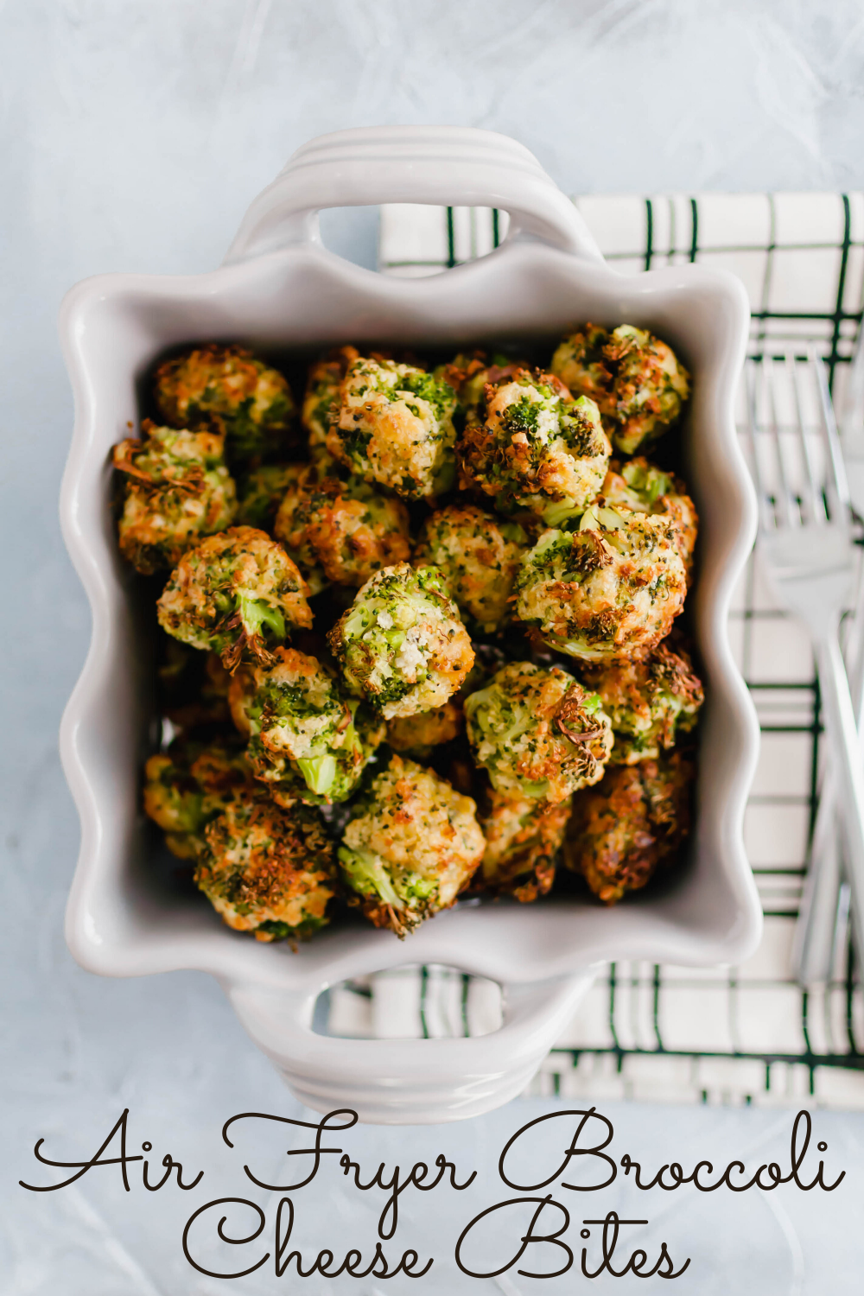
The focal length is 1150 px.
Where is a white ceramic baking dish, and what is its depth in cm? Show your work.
Location: (116, 663)
Edges: (396, 127), (396, 1114)
Span in the image = 1114 − 127 = 987 px
Actual span ≈ 23.9 cm
Depth = focal length × actual span ÷ span in the image = 1150 × 23.9 ÷ 987 = 27.8 cm
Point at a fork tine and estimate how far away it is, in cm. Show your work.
Location: (830, 446)
Edges: (811, 347), (841, 520)
Span in the image = √((841 − 811)² + (520 − 347)²) = 176 px
Actual span ≈ 5.2 cm
Depth = focal length × actual span ÷ span in the image = 1150 × 5.2 ÷ 176 = 34.0 cm
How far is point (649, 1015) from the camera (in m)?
0.36
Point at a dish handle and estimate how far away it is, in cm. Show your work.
Location: (415, 183)
Edges: (259, 193), (555, 186)
Span in the image = √((555 − 259)² + (193 − 186)²) = 296 px
Actual span ≈ 6.7 cm
Depth = focal length × actual span ÷ span in the image = 1150 × 6.7 ÷ 296 = 26.0 cm
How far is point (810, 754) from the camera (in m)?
0.36
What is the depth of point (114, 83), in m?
0.37
